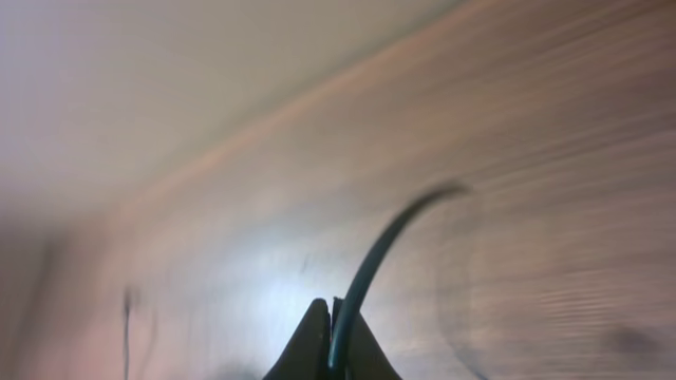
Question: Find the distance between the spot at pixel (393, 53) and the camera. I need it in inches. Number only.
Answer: 18.5

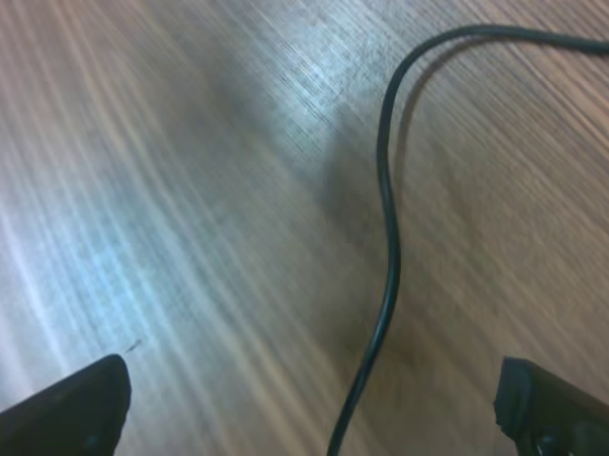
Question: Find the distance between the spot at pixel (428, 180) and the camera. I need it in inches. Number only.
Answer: 5.7

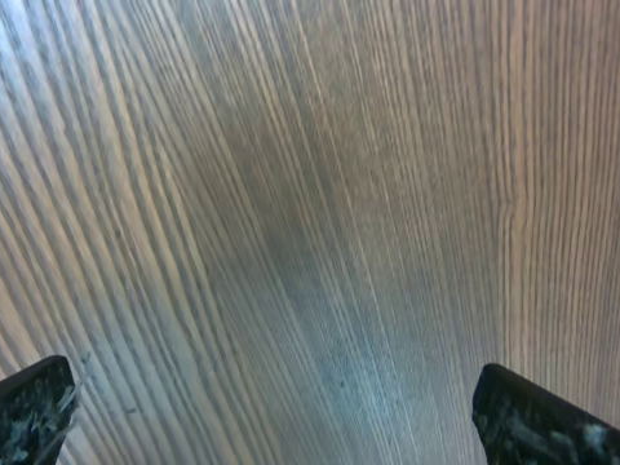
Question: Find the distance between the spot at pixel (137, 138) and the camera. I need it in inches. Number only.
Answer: 5.6

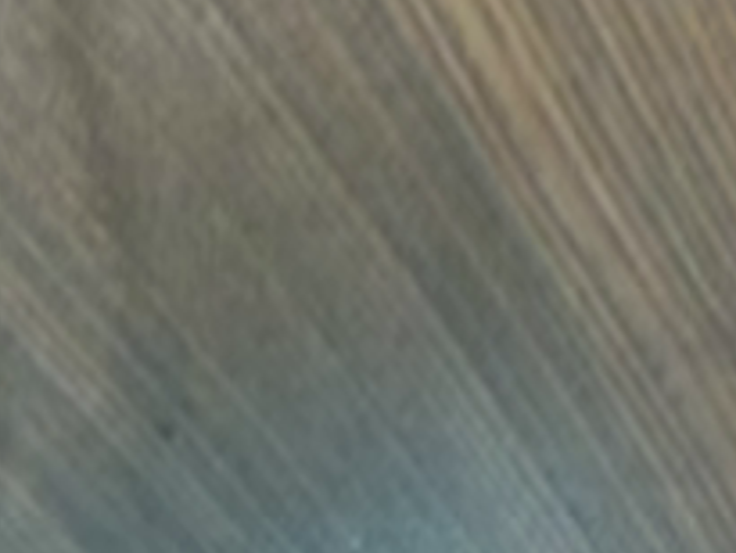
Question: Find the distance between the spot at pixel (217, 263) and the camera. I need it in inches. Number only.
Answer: 6.7

